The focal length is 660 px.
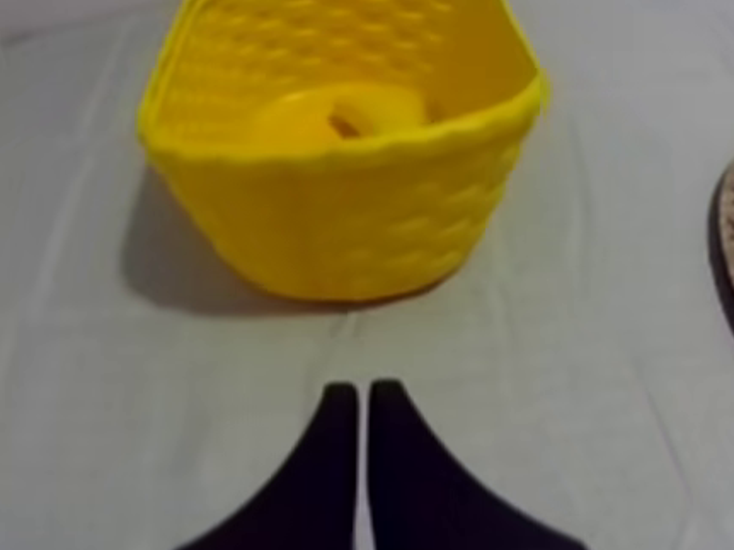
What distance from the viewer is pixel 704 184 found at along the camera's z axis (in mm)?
403

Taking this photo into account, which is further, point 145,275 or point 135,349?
point 145,275

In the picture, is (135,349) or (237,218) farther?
(135,349)

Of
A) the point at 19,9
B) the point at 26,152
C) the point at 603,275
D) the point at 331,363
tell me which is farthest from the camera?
the point at 19,9

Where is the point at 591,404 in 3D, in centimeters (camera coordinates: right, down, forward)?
(11.0, 6.3, 30.4)

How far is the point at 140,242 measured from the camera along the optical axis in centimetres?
39.4

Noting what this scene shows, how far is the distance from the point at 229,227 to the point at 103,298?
0.380ft

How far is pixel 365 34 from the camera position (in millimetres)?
449

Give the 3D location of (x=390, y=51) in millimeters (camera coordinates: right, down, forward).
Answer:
(18, -161, 457)

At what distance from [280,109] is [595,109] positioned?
0.236m

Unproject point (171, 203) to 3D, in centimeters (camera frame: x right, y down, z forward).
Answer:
(-12.7, -4.7, 41.6)

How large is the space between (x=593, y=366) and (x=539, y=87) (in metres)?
0.141

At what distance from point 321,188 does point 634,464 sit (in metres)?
0.189

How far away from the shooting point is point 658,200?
39.7cm

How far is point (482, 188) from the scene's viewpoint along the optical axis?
0.297m

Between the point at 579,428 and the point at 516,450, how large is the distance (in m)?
0.033

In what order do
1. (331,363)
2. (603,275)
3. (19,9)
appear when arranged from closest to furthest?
(331,363) < (603,275) < (19,9)

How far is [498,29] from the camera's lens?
0.350 meters

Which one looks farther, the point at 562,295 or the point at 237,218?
the point at 562,295

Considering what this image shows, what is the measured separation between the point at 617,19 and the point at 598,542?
0.499 metres

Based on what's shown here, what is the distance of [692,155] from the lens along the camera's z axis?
0.425 m

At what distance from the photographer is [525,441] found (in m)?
0.295

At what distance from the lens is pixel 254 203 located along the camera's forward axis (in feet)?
0.913
